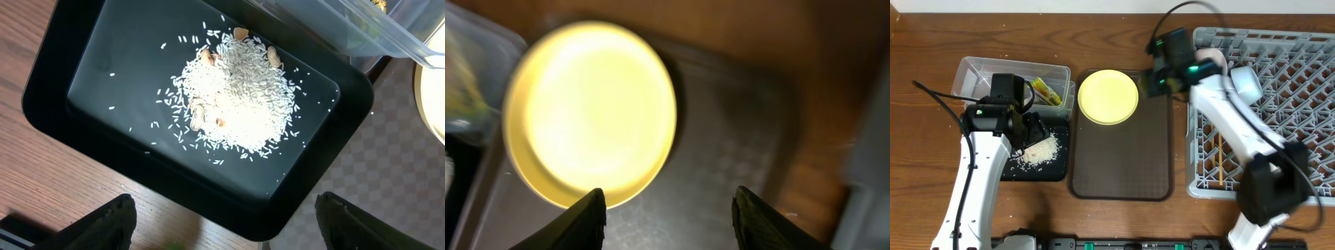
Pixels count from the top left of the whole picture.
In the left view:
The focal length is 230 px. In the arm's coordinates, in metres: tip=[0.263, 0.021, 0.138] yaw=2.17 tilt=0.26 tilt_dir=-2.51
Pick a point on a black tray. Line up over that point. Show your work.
Black tray: at (90, 90)
Going straight down, the gripper lands at: (224, 130)
Error right in the image ≈ -0.140 m
Error up in the image ≈ 0.039 m
Image right, in the arm's axes = (cos(yaw), sin(yaw)) = (cos(2.17), sin(2.17)) = (-0.564, 0.826)
Image up, in the arm's axes = (-sin(yaw), cos(yaw)) = (-0.826, -0.564)
Move = error right × image right + error up × image up = -0.140 × (-0.564, 0.826) + 0.039 × (-0.826, -0.564) = (0.047, -0.138) m
New position = tip + move = (0.263, 0.021) + (0.047, -0.138) = (0.310, -0.117) m
Distance to move = √(0.047² + (-0.138)²) = 0.146 m
Already lined up (within 0.02 m)? 0.146 ≥ 0.02, so no
